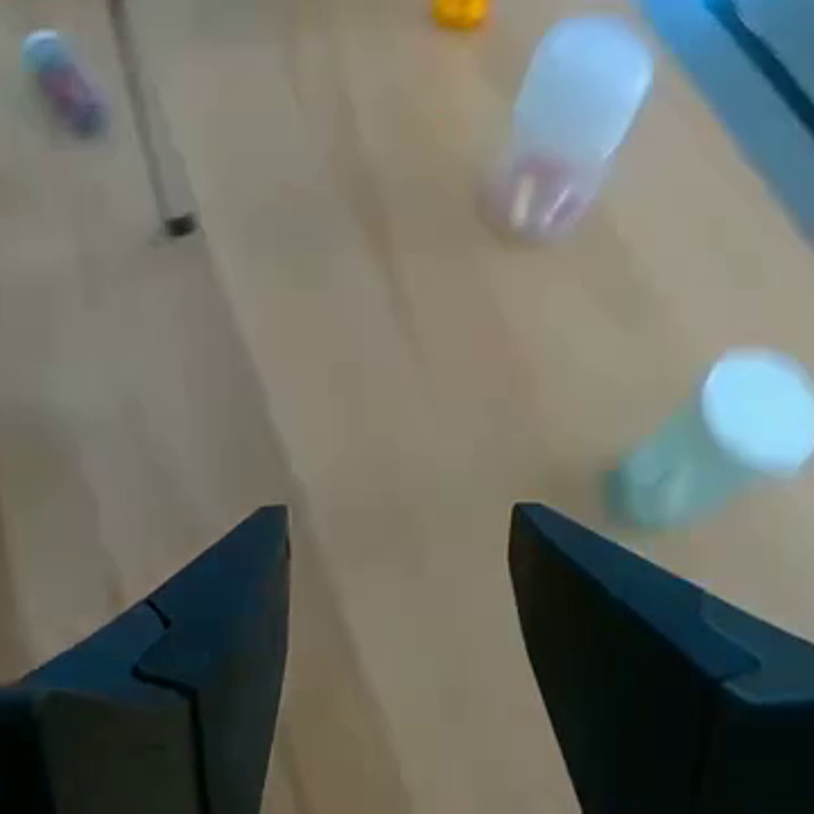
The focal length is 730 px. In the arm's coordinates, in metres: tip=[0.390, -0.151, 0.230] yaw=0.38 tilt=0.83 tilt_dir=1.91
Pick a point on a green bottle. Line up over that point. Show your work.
Green bottle: at (715, 448)
Where the gripper would land: (365, 634)
Error right in the image ≈ 0.071 m
Error up in the image ≈ 0.031 m
Image right, in the arm's axes = (cos(yaw), sin(yaw)) = (cos(0.38), sin(0.38)) = (0.929, 0.371)
Image up, in the arm's axes = (-sin(yaw), cos(yaw)) = (-0.371, 0.929)
Move = error right * image right + error up * image up = 0.071 * (0.929, 0.371) + 0.031 * (-0.371, 0.929) = (0.054, 0.055) m
Goal = tip + move = (0.390, -0.151) + (0.054, 0.055) = (0.444, -0.096) m
Length of the move = sqrt(0.054^2 + 0.055^2) = 0.077 m
Lined up to begin with (within 0.02 m)? 0.077 >= 0.02, so no
